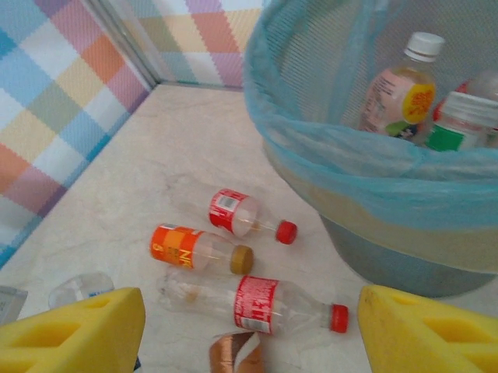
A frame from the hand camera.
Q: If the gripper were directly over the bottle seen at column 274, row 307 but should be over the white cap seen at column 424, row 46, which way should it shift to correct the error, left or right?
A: right
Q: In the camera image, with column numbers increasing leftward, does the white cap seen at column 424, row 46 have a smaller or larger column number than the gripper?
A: smaller
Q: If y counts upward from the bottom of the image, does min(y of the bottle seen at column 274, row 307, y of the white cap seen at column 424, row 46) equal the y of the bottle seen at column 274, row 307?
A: yes
